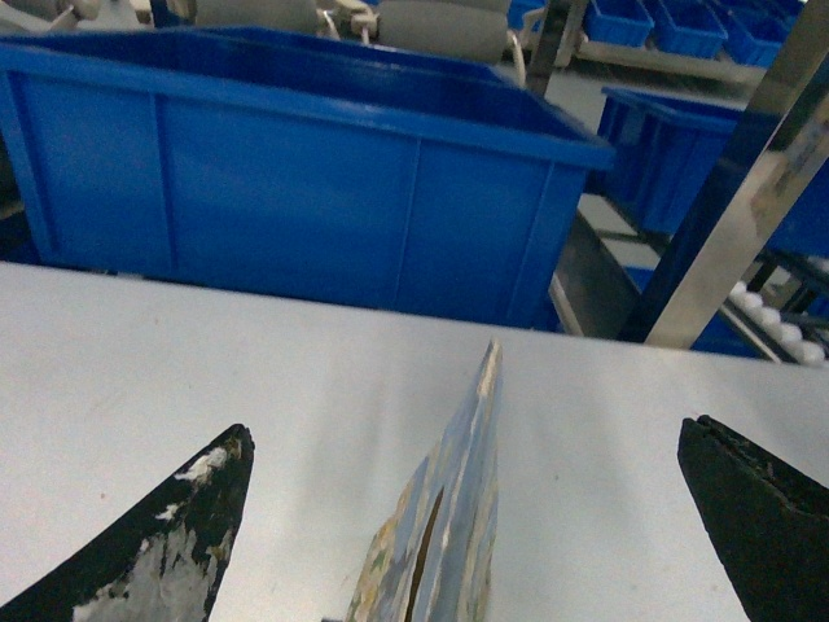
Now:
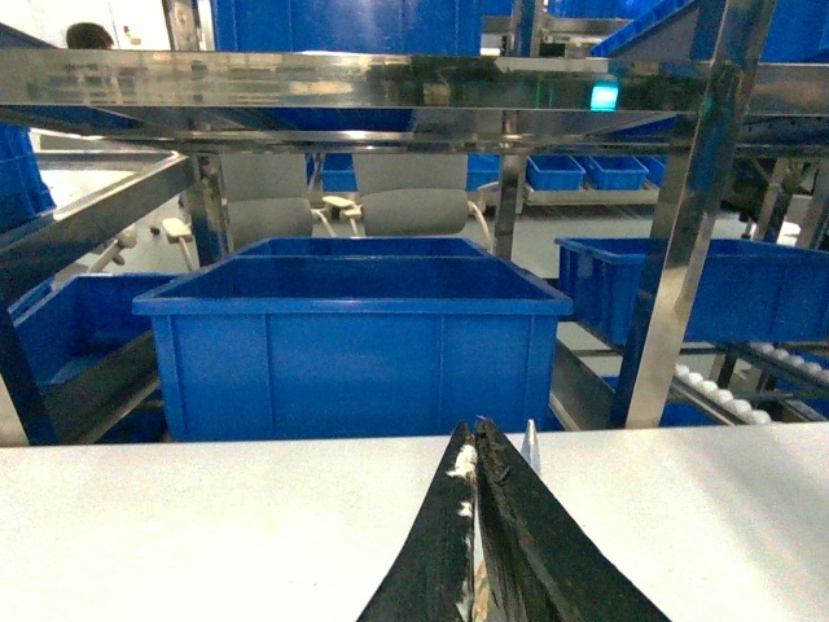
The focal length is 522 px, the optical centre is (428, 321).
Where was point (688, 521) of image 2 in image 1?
hidden
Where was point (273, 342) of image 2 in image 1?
[169, 140]
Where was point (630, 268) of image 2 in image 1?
[691, 135]
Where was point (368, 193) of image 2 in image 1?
[390, 1]
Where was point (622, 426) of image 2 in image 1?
[641, 340]
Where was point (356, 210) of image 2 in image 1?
[371, 17]
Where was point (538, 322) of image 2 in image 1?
[557, 174]
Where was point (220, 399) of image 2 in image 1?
[98, 213]
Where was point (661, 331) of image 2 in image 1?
[742, 213]
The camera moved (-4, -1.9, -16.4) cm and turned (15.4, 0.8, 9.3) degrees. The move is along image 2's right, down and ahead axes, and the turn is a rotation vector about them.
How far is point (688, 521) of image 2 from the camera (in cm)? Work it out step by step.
Match in image 1: hidden, so can't triangulate
Estimated depth ~ 44.4 cm
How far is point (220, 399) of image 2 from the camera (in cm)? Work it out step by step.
Match in image 1: (98, 213)
Lens distortion: small
With the camera's turn undone = (98, 213) rotated by (-15.4, -0.8, -9.3) degrees = (88, 409)
Shift in x = 88 - 220 = -132 px
Pixels from centre = 88 - 428 = -340 px
Depth = (focal length * move right - pixels from centre * move ahead) / shift = (522 * (-4) - (-340) * (-16.4)) / (-132) = (-2088 - 5576) / (-132) = -7664 / (-132) = 58.1 cm
